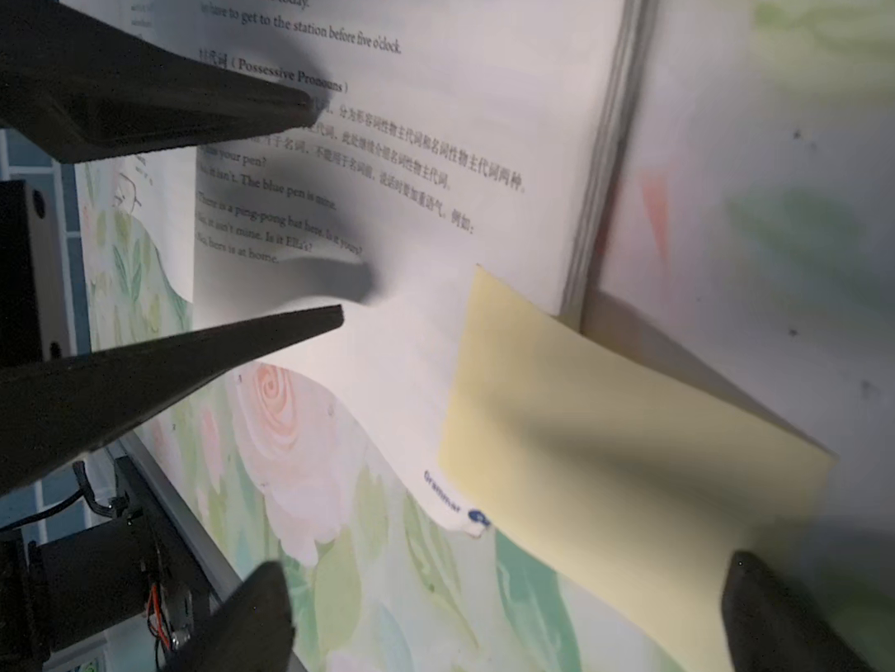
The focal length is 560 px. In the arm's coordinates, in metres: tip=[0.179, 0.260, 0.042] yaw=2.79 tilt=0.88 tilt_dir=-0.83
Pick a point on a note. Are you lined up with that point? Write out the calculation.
Note: pixel (633, 446)
Spot straight below the gripper: (602, 508)
Error right in the picture ≈ 0.007 m
Error up in the picture ≈ 0.015 m
Picture right, in the arm's axes = (cos(yaw), sin(yaw)) = (cos(2.79), sin(2.79)) = (-0.939, 0.344)
Picture up, in the arm's axes = (-sin(yaw), cos(yaw)) = (-0.344, -0.939)
Move = error right × picture right + error up × picture up = 0.007 × (-0.939, 0.344) + 0.015 × (-0.344, -0.939) = (-0.012, -0.012) m
Goal = tip + move = (0.179, 0.260) + (-0.012, -0.012) = (0.167, 0.248) m
Length of the move = √((-0.012)² + (-0.012)²) = 0.017 m
Lined up (within 0.02 m)? 0.017 < 0.02, so yes
